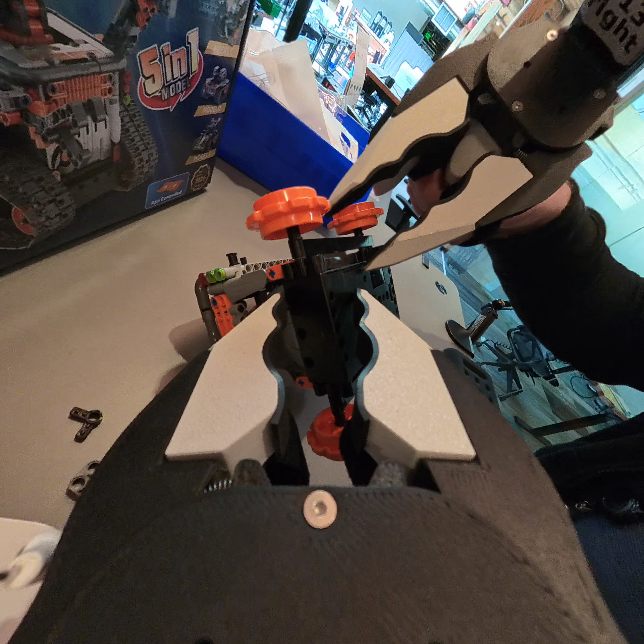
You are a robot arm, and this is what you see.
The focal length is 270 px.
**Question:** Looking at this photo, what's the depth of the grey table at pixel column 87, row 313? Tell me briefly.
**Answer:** Close to 0.182 m.

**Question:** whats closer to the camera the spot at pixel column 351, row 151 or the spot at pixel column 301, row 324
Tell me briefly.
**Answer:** It looks like the spot at pixel column 301, row 324 is nearer.

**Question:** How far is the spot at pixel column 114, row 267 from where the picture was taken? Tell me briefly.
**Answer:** Approximately 0.209 m.

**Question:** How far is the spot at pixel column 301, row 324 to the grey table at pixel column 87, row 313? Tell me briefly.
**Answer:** It comes to 0.154 m.

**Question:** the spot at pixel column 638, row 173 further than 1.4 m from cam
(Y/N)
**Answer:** Y

